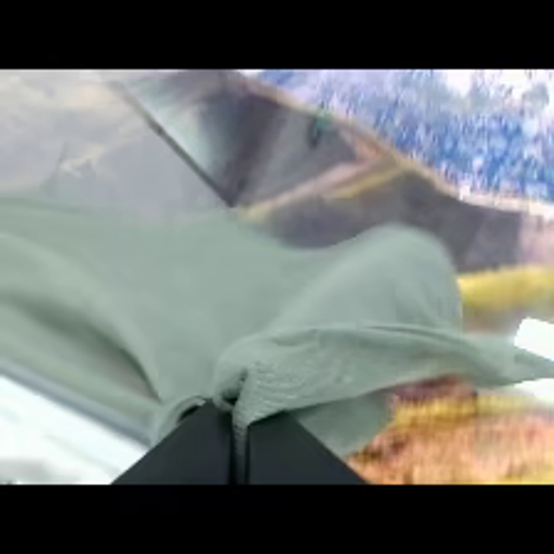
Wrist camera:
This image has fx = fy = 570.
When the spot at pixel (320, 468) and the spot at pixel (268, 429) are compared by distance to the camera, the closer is the spot at pixel (320, 468).
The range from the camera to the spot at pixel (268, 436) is 14.9 centimetres.
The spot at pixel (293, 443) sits 14.4 centimetres from the camera.
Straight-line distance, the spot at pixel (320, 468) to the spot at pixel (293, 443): 1.5 centimetres.
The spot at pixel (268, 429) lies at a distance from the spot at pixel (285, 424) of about 0.6 centimetres.
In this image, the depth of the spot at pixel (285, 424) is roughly 15.6 centimetres.
